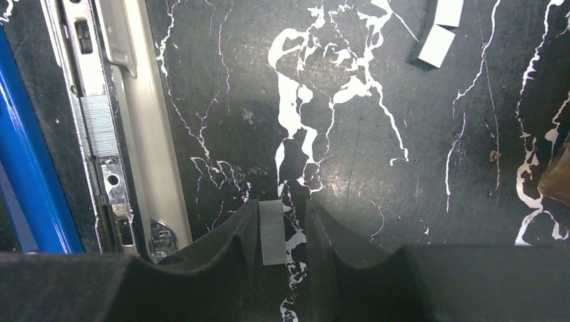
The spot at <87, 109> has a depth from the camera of 4.5 in.
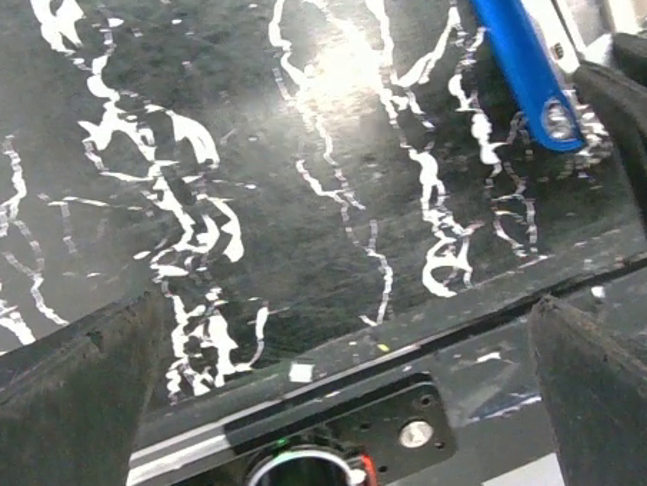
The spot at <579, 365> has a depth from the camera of 4.6 in.
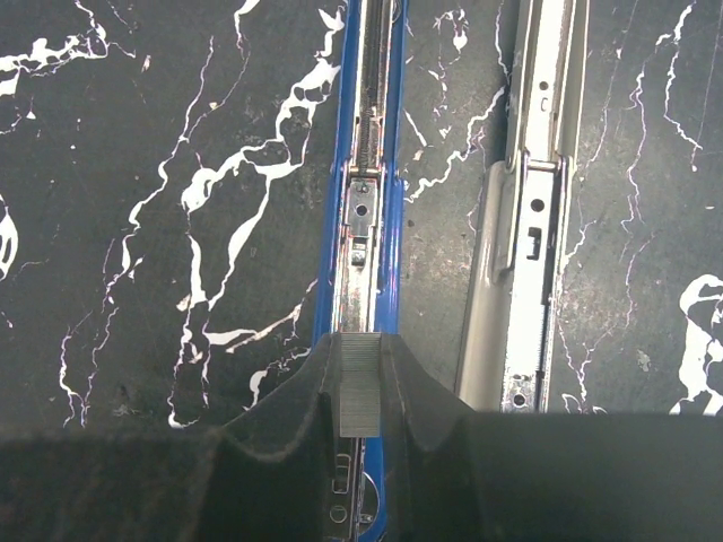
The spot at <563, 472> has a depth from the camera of 1.4 in.
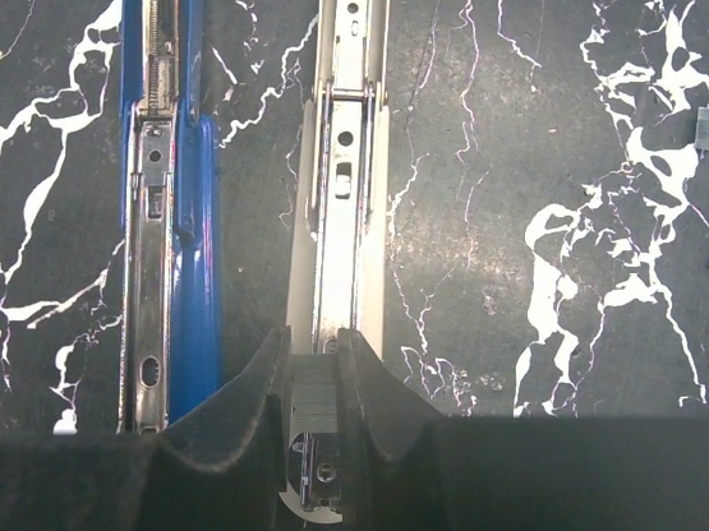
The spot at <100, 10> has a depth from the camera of 8.3 in.
